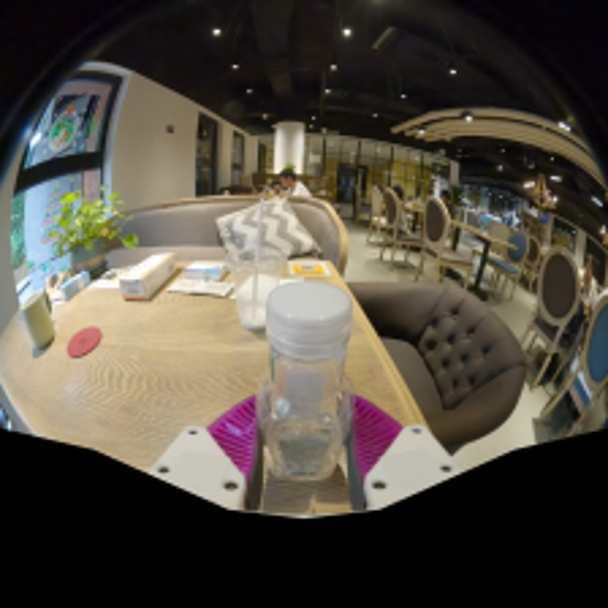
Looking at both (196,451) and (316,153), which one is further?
(316,153)

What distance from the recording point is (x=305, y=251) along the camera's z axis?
4.109ft

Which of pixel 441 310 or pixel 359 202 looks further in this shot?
pixel 359 202

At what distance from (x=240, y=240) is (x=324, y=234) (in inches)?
17.99

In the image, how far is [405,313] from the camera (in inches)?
29.61

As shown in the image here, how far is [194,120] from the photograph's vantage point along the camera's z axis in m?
2.394

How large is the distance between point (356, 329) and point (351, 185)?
20.173ft

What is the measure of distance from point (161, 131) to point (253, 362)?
2.956 metres

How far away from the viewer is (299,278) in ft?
1.772

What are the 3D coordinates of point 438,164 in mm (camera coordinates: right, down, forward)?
(3737, -3878, 4954)

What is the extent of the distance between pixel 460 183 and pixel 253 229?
6508 millimetres

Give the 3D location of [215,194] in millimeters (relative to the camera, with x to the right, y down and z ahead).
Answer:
(-1760, -2168, 4131)

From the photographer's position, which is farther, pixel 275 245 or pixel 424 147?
pixel 424 147

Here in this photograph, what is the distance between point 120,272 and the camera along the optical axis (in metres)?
0.541

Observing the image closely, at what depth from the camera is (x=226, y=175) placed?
419.0 centimetres

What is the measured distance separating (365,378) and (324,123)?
623.3 centimetres

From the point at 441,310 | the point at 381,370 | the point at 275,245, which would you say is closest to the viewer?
the point at 381,370

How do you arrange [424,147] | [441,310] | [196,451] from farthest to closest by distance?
[424,147] > [441,310] > [196,451]

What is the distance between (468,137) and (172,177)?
5747 millimetres

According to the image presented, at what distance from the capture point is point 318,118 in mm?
4251

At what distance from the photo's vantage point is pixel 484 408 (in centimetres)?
31.5

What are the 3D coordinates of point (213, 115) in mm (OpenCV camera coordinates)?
(-1679, -3453, 3039)

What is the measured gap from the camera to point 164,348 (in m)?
0.296
